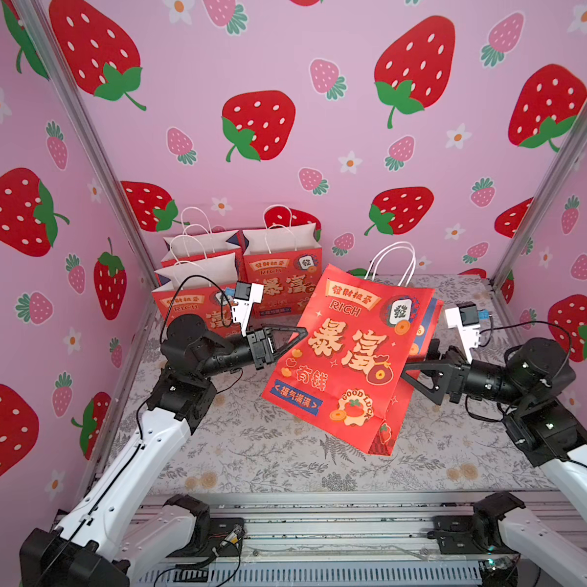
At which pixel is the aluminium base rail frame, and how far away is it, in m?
(354, 540), 0.765 m
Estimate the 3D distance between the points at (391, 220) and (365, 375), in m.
0.691
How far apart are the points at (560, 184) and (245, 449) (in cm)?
108.2
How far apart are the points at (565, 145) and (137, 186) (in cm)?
114.3
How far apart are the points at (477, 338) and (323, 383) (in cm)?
25.0
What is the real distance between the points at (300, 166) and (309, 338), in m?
0.564
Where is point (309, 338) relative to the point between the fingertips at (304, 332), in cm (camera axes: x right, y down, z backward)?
0.9, 0.9, 0.1
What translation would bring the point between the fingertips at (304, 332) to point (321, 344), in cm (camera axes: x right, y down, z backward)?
3.0, 1.9, 1.6
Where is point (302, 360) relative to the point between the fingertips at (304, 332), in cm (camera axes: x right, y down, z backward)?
-0.4, 4.6, 1.7
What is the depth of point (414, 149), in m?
0.927
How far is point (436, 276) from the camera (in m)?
1.267
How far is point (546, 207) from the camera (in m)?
1.016
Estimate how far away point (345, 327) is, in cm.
61.3
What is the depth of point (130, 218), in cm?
104.9
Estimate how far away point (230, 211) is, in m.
1.071
